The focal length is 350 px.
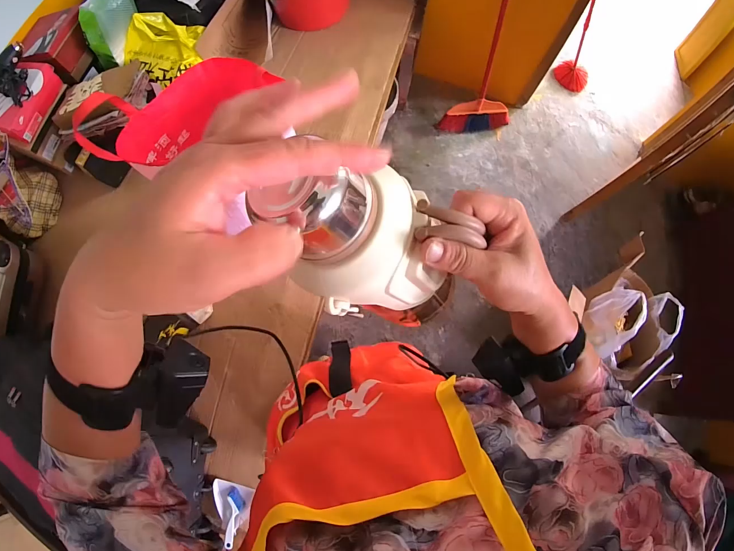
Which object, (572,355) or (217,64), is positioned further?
(217,64)

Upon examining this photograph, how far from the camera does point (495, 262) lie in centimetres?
21.1

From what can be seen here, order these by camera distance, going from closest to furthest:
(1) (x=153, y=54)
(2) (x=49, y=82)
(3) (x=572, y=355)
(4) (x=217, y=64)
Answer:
(3) (x=572, y=355) < (4) (x=217, y=64) < (2) (x=49, y=82) < (1) (x=153, y=54)

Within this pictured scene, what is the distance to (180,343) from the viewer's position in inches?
7.79

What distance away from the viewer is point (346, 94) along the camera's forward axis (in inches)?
6.08

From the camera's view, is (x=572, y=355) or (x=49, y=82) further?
(x=49, y=82)

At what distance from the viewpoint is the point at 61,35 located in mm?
523

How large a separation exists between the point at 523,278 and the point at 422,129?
1.381 meters

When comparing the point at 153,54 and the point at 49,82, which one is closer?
the point at 49,82

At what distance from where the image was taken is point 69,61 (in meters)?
0.608

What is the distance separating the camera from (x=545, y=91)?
1491mm

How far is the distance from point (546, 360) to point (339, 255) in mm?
202

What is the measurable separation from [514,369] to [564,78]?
196.9 centimetres

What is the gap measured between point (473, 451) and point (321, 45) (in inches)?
44.93

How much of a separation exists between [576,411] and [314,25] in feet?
3.962

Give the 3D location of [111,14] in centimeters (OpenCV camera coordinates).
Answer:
(-69.2, -69.3, 54.0)

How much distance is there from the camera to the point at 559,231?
1358 millimetres

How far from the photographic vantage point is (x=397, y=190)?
8.54 inches

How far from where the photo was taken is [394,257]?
0.702 ft

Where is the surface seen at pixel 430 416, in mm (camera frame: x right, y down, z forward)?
(52, 115, 262)

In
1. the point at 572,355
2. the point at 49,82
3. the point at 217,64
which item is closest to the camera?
the point at 572,355

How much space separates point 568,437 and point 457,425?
85 millimetres

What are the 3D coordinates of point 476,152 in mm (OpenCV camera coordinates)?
(509, -554, 1465)
